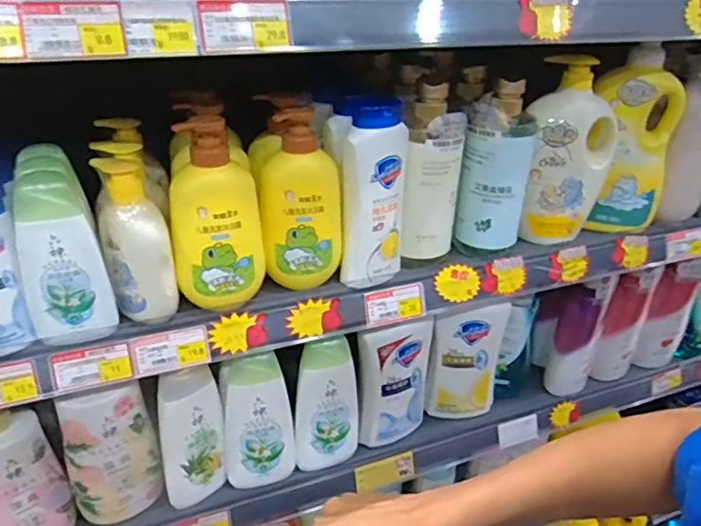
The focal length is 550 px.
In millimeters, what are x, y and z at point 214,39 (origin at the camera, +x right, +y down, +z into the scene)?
(-104, -171, 424)

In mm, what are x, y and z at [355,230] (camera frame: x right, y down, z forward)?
(6, -35, 598)

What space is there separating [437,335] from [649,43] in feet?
1.466

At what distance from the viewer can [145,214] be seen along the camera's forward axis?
1.683 feet

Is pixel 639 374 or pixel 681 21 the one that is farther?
pixel 639 374

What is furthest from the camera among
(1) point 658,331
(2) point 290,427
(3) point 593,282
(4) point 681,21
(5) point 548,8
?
(1) point 658,331

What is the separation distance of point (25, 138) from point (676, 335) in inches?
40.08

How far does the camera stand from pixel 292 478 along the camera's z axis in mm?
767

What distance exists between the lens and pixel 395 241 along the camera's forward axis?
24.97 inches

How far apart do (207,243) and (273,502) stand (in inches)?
17.58

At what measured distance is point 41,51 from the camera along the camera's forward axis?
15.15 inches

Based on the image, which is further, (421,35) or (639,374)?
(639,374)

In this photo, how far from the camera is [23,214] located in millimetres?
454

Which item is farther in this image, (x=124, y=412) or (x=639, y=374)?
(x=639, y=374)

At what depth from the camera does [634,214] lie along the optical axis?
0.744 m

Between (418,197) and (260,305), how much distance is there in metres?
0.210

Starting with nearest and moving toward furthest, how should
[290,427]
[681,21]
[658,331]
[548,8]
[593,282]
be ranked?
1. [548,8]
2. [681,21]
3. [290,427]
4. [593,282]
5. [658,331]

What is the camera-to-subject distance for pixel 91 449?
0.621 metres

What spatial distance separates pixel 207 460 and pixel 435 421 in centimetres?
35.2

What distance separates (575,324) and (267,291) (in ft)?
1.667

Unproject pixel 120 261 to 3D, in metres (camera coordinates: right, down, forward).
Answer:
(-0.217, -0.001, 0.523)

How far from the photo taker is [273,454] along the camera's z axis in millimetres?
718

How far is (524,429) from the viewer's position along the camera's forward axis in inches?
34.46
